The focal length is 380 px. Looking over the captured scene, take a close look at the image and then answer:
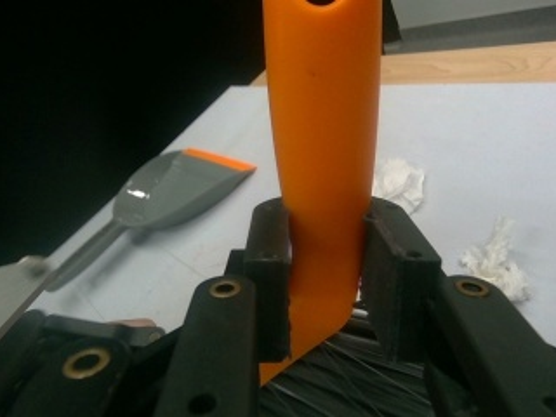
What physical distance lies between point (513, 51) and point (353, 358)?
0.385 meters

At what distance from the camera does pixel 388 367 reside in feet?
0.721

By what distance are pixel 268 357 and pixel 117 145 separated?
2.037 ft

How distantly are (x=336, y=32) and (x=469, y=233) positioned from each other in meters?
0.220

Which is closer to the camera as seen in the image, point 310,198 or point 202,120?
point 310,198

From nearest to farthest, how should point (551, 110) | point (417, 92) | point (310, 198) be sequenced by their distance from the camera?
point (310, 198)
point (551, 110)
point (417, 92)

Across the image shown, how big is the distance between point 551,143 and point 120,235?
0.449 m

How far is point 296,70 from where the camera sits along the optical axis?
8.0 cm

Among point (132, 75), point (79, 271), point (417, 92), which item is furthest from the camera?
point (132, 75)

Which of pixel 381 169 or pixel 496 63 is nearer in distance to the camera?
pixel 381 169

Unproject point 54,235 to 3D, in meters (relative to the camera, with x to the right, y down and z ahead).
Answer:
(-0.338, 0.041, 0.580)

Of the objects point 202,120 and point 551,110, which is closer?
point 551,110

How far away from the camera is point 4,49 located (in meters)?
0.508

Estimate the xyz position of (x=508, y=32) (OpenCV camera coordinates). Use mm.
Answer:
(1061, -813, 1691)

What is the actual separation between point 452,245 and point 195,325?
0.764ft

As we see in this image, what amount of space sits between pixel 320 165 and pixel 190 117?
66.3 centimetres

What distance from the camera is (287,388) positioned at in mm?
241

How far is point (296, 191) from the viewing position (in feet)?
0.298

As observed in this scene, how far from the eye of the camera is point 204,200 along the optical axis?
439 mm

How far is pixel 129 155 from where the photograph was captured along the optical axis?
25.26 inches

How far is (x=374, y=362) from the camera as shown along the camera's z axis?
22.7cm

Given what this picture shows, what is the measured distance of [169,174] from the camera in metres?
0.538

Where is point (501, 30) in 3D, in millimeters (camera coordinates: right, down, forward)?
(1049, -836, 1724)
